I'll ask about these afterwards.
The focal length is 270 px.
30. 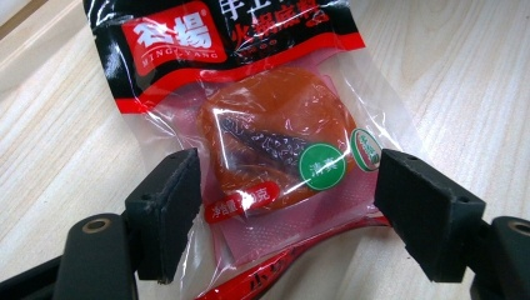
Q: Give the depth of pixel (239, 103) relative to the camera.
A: Its depth is about 9.4 centimetres.
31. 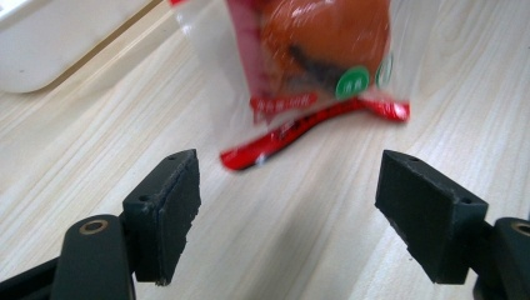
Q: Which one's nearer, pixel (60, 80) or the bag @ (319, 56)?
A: The bag @ (319, 56), by the look of it.
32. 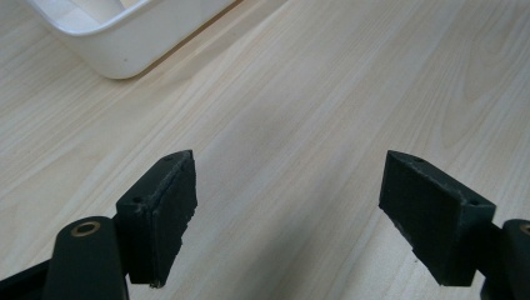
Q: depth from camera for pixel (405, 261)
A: It's about 13.9 centimetres away.
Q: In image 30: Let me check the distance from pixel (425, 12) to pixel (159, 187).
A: Roughly 16.8 centimetres in a straight line.
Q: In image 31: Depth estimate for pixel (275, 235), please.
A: It's roughly 13.3 centimetres from the lens.
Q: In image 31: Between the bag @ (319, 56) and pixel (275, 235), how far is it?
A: Estimated: 8.6 centimetres.
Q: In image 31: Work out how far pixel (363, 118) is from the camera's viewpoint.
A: The depth is 15.9 centimetres.
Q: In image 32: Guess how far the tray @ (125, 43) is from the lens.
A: It's 16.7 centimetres away.
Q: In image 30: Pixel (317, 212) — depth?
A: Somewhere near 9.3 centimetres.
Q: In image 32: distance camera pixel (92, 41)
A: 15.5 centimetres from the camera.
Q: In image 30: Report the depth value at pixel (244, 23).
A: 12.8 centimetres or so.
